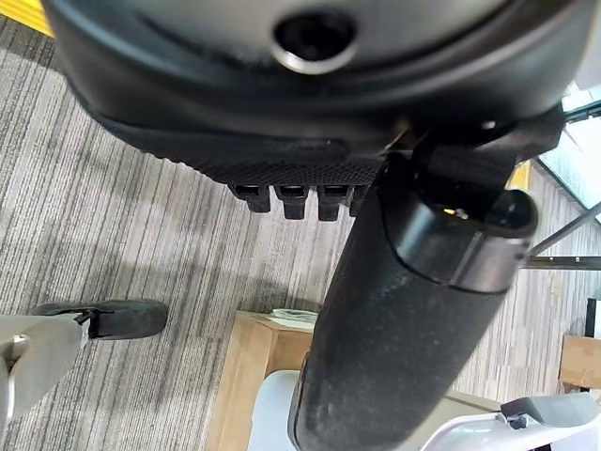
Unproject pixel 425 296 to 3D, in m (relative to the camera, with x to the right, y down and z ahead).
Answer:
(0.024, 0.012, 0.058)

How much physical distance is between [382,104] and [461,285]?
3.8cm

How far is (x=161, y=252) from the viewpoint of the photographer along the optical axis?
531 millimetres

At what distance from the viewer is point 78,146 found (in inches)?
18.75

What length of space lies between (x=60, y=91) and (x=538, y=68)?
0.657 meters

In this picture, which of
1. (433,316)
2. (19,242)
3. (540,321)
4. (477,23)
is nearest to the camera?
(477,23)

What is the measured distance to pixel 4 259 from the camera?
1.420 ft

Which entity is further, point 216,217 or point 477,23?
point 216,217

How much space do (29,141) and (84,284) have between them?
0.806 feet

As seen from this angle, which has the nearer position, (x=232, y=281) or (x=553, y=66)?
(x=553, y=66)

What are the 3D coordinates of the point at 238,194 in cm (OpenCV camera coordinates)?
(-3.6, -2.2, 13.9)

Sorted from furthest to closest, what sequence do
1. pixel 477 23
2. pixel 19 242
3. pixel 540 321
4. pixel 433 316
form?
pixel 540 321
pixel 19 242
pixel 433 316
pixel 477 23

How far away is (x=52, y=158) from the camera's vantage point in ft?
1.507

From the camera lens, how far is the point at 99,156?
0.490 m

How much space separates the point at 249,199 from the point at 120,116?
0.099 meters

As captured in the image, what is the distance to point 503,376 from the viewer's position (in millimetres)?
1245

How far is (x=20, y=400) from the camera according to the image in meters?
0.235

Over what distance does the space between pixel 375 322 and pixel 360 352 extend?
0.033 feet

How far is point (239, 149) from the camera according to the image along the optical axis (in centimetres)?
6.0

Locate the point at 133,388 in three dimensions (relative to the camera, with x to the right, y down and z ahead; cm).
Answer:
(-32.2, 27.1, 51.1)

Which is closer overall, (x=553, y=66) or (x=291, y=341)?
(x=553, y=66)

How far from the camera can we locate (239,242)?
60.1cm

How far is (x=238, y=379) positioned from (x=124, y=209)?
14.49 inches
